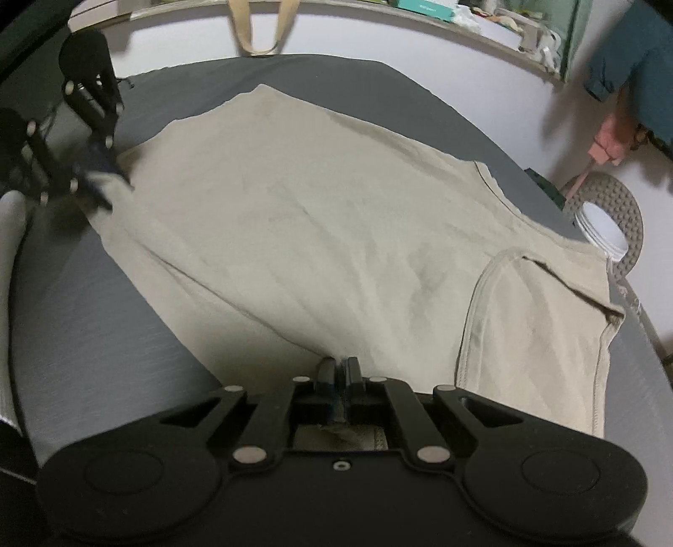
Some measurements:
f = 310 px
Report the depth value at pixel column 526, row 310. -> 19.5 centimetres
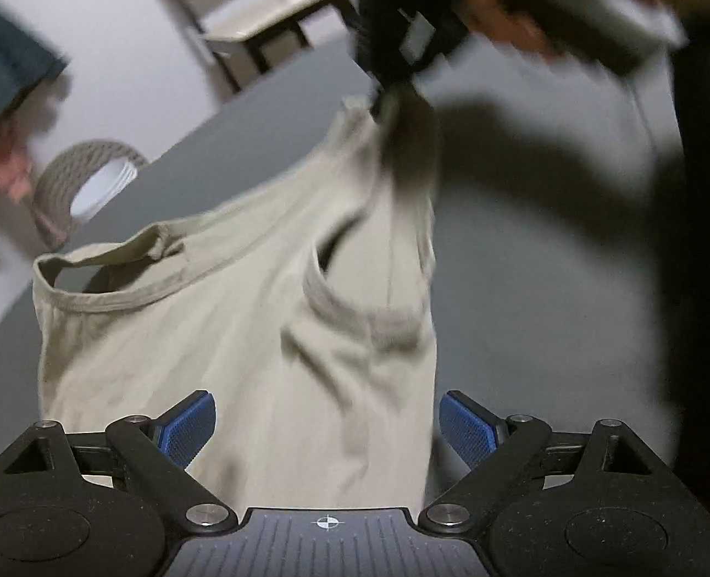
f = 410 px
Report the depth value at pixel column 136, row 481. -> 7.3 centimetres
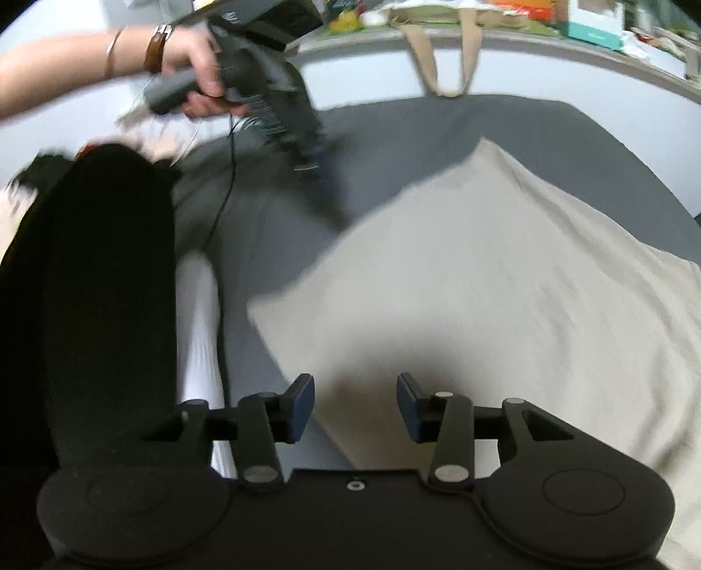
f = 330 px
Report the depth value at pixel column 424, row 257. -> 29.3 centimetres
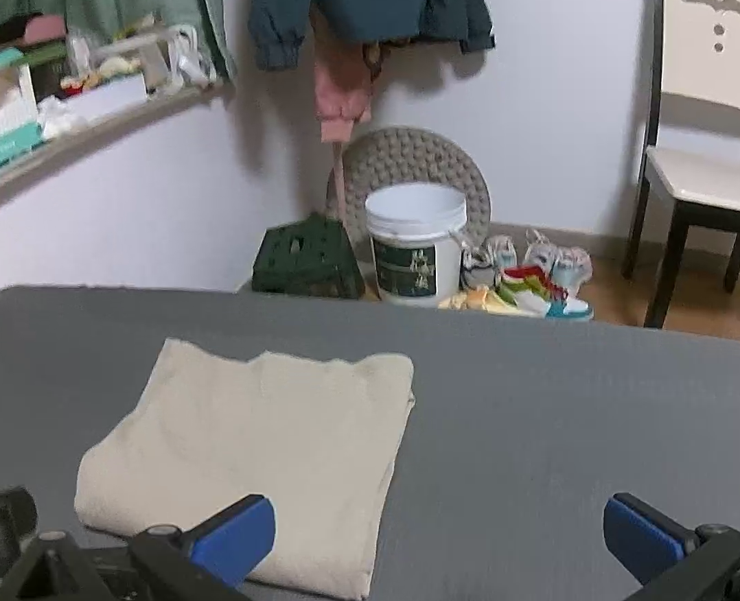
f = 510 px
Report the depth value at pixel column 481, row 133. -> 140.4 centimetres
